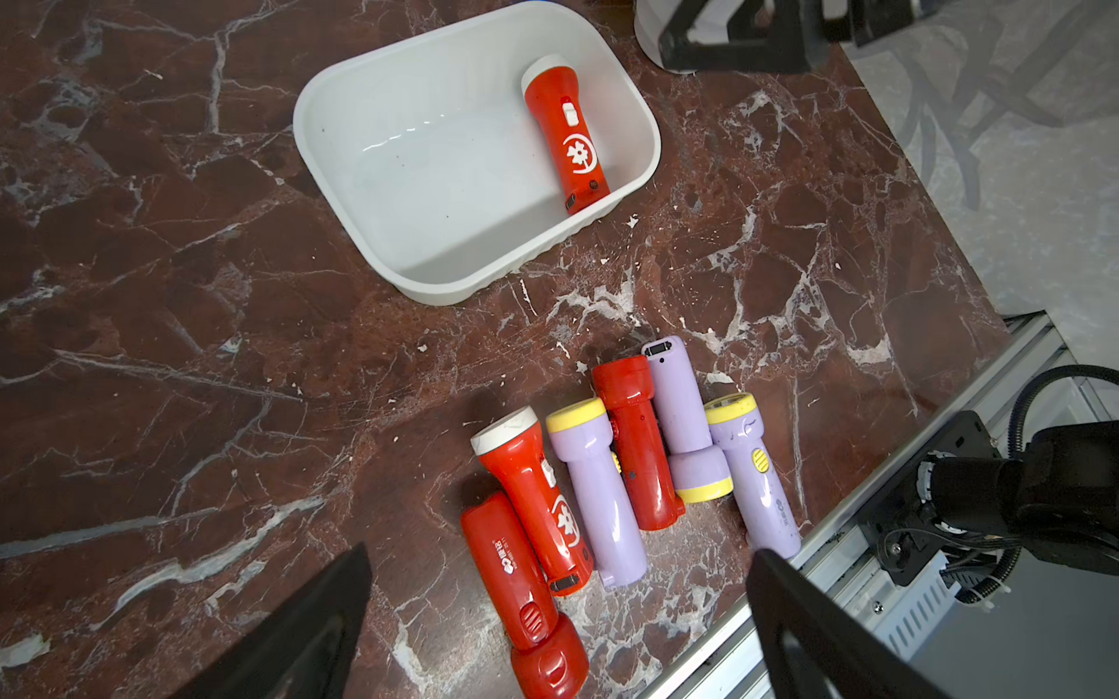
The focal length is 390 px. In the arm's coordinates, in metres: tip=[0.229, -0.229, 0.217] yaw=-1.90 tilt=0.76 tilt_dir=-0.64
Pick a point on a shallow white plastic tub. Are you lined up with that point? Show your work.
Shallow white plastic tub: at (417, 132)
Going straight down, the gripper lands at: (477, 492)
Offset right in the image ~ -0.063 m
Offset up in the image ~ 0.268 m
Image right, in the arm's axes = (cos(yaw), sin(yaw)) = (cos(-1.90), sin(-1.90)) = (-0.323, -0.946)
Image up, in the arm's axes = (-sin(yaw), cos(yaw)) = (0.946, -0.323)
Move = offset right * image right + offset up * image up = -0.063 * (-0.323, -0.946) + 0.268 * (0.946, -0.323) = (0.274, -0.027) m
Target = tip + move = (0.229, -0.229) + (0.274, -0.027) = (0.503, -0.256) m
Length of the move = sqrt(0.274**2 + (-0.027)**2) = 0.275 m
Lined up (within 0.02 m)? 0.275 >= 0.02, so no
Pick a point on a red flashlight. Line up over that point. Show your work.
Red flashlight: at (623, 380)
Going straight down, the gripper lands at: (477, 492)
Offset right in the image ~ 0.099 m
Offset up in the image ~ 0.075 m
Image right, in the arm's axes = (cos(yaw), sin(yaw)) = (cos(-1.90), sin(-1.90)) = (-0.323, -0.946)
Image up, in the arm's axes = (-sin(yaw), cos(yaw)) = (0.946, -0.323)
Move = offset right * image right + offset up * image up = 0.099 * (-0.323, -0.946) + 0.075 * (0.946, -0.323) = (0.039, -0.118) m
Target = tip + move = (0.229, -0.229) + (0.039, -0.118) = (0.268, -0.347) m
Length of the move = sqrt(0.039**2 + (-0.118)**2) = 0.124 m
Lined up before moving (within 0.02 m)? 0.124 >= 0.02, so no
